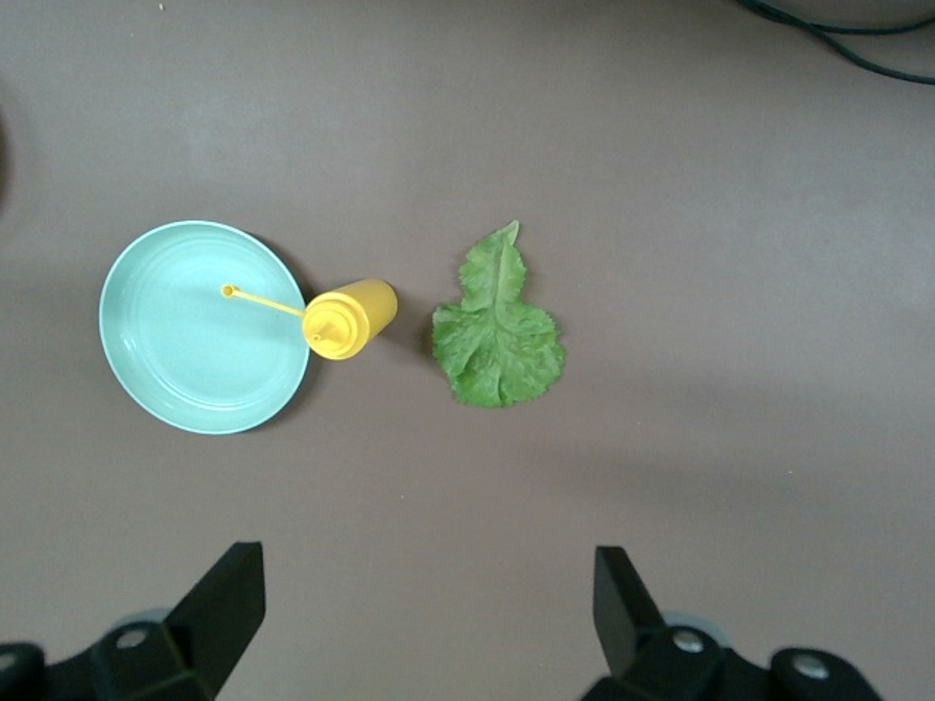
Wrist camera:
With 50 cm more along my pointing direction, would I still be short of the yellow squeeze bottle located at <351, 317>?
A) No
B) Yes
A)
In order to align with the yellow squeeze bottle located at <351, 317>, should the arm translate left or right?
A) left
B) right
A)
How far should the fingers shift up or down, in the wrist frame, to be in line with the yellow squeeze bottle located at <351, 317>?
A) 6 cm down
B) 6 cm up
B)
